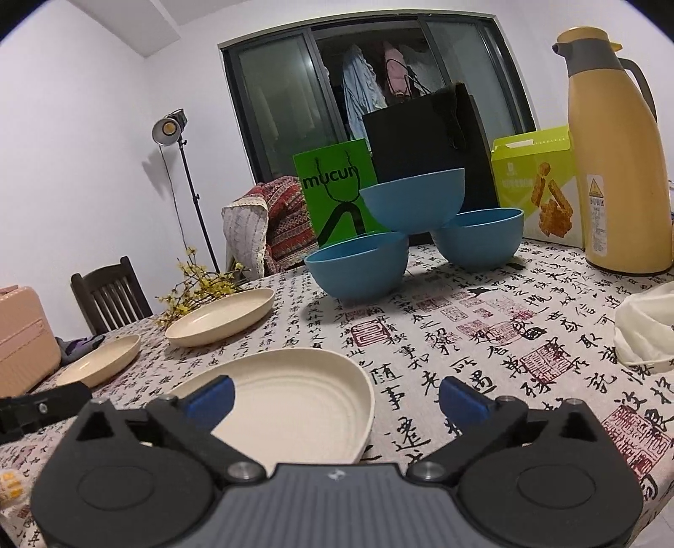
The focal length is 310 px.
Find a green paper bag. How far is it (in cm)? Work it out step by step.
Pixel: (333, 174)
Endpoints: (306, 202), (375, 184)
Span in pixels = √((375 − 306)² + (202 − 184)²) = 71 px
Physical span ≈ 16.1 cm
Distance = focal length × physical span ÷ span in pixels = 310 × 16.1 ÷ 71 = 70.3 cm
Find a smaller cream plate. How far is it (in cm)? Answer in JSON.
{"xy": [101, 372], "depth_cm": 37.0}
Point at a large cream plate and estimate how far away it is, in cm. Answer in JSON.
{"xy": [303, 404], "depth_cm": 23.3}
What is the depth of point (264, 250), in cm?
111.4
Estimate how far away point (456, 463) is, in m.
0.057
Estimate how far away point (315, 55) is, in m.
1.777
